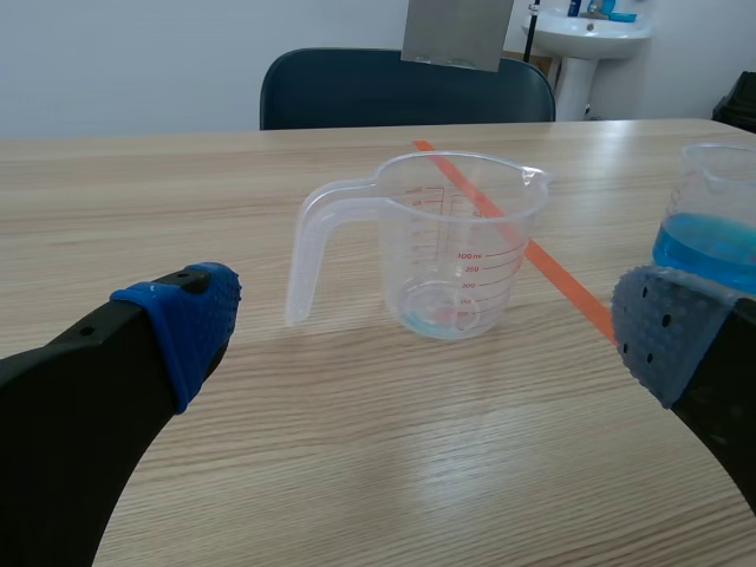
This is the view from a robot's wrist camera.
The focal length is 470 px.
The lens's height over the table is 17.5 cm.
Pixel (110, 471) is 10.8 cm above the table.
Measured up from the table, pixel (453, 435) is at 0.0 cm.
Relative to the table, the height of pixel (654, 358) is 11.3 cm.
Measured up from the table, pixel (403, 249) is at 6.1 cm.
